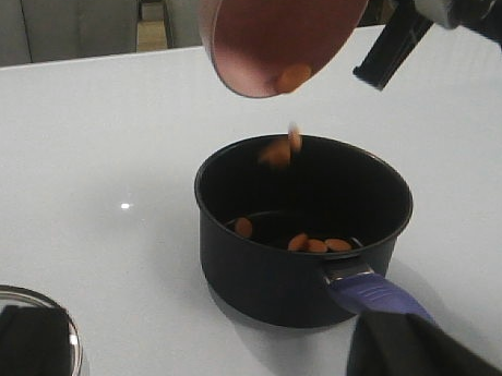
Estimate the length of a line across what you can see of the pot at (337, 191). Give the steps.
Physical size ≈ 15.3 cm
Opposite edges: (200, 236), (406, 224)
Size in the image = √((406 − 200)² + (236 − 224)²) = 206 px
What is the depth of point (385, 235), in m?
0.43
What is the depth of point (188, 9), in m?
1.20
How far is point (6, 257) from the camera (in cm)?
48.3
